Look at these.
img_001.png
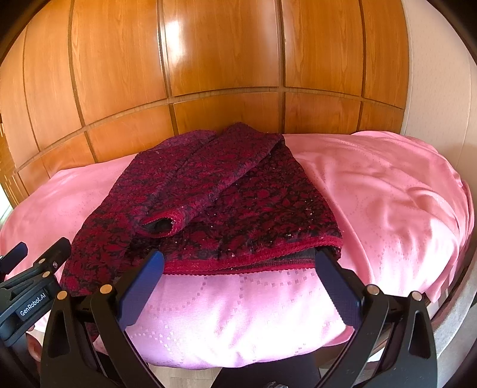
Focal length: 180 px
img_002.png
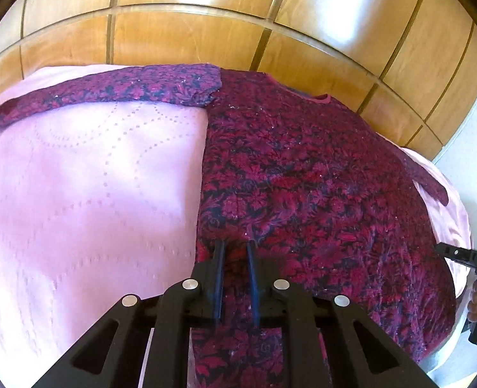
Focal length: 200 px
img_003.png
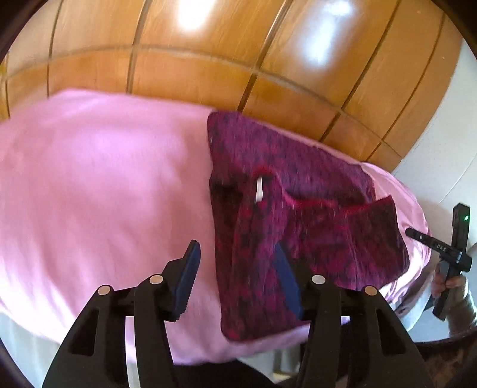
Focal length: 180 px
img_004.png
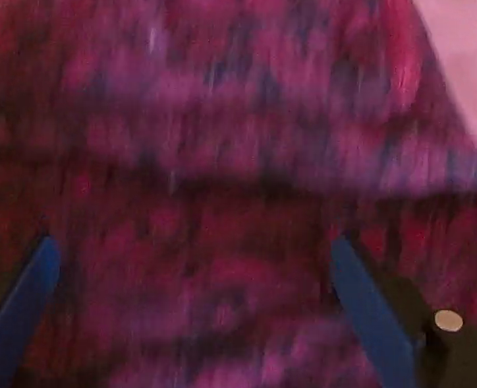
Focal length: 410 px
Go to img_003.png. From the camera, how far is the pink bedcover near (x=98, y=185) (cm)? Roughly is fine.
19

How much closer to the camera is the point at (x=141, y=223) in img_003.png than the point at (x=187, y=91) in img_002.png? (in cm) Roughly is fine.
4

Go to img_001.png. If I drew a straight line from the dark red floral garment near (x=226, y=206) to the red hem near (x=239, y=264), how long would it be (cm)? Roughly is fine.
8

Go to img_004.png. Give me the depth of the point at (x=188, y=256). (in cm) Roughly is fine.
13

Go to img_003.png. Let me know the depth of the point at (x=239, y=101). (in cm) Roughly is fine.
49

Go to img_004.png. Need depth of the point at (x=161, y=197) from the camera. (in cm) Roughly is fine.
14

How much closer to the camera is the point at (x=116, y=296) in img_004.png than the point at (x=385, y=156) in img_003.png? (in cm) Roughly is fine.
65

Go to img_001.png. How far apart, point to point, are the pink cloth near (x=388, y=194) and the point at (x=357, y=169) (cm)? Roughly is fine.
9

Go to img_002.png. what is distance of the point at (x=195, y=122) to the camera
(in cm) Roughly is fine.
21

